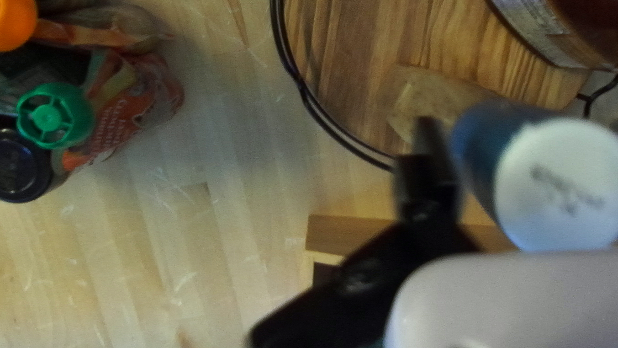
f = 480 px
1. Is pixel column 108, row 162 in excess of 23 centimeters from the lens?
Yes.
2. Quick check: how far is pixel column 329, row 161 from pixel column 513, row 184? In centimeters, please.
My estimate is 24.6 centimeters.
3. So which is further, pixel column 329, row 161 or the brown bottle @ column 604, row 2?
Pixel column 329, row 161.
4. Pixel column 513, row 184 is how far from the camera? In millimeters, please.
Looks like 134 millimeters.
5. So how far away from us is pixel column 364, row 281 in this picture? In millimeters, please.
About 110 millimeters.
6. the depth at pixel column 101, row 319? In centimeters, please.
42.2 centimeters or so.
